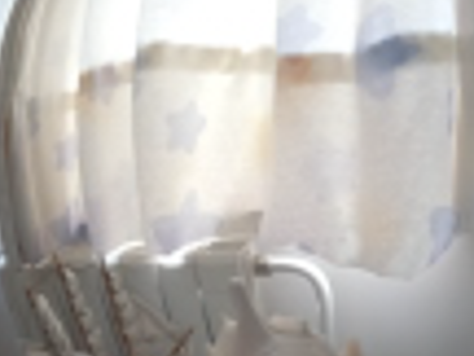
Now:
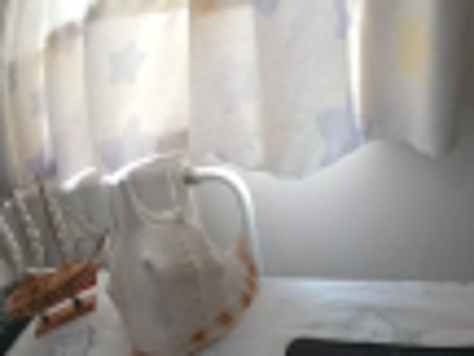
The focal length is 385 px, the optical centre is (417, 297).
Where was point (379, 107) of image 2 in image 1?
[469, 203]
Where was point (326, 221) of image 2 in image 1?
[403, 315]
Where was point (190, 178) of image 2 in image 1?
[262, 268]
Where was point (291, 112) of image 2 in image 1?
[405, 209]
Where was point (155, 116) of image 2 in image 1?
[216, 193]
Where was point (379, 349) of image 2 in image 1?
out of view
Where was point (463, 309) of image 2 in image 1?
out of view
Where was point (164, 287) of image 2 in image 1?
out of view
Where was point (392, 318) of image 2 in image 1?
out of view
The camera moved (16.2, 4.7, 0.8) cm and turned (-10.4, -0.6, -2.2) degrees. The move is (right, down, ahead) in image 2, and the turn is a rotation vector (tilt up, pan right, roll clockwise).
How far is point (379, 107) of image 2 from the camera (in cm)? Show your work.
Match in image 1: (469, 203)
Lens distortion: too large to triangulate
Depth ≈ 57.0 cm
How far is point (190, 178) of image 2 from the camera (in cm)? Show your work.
Match in image 1: (262, 268)
Lens distortion: too large to triangulate
Depth ≈ 58.5 cm
